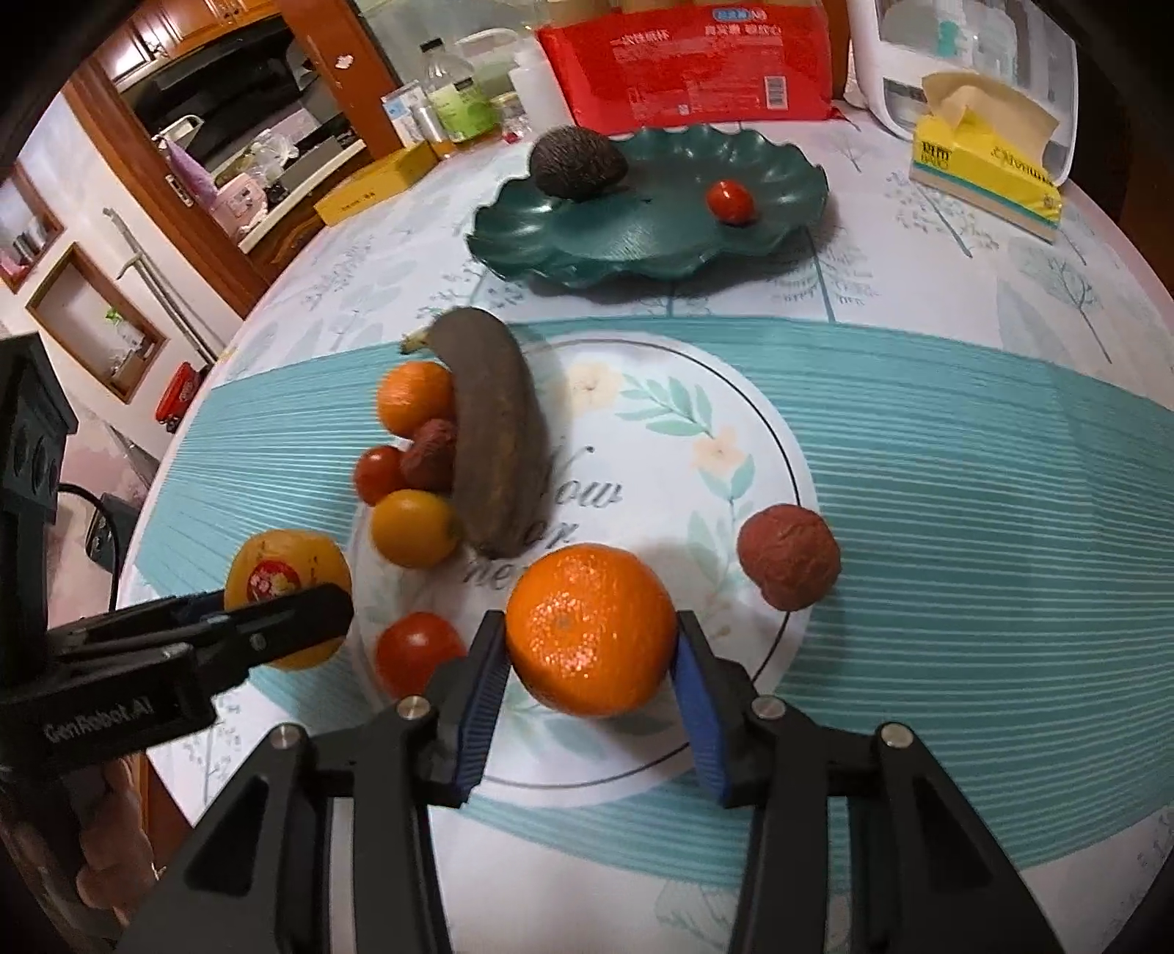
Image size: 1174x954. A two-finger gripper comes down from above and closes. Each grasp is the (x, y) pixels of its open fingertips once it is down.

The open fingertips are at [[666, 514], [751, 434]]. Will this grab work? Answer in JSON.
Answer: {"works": false, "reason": "misses"}

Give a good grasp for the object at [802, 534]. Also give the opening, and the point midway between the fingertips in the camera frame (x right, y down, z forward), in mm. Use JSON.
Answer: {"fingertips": [[707, 534], [859, 599]], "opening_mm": 55, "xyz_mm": [61, 19, 130]}

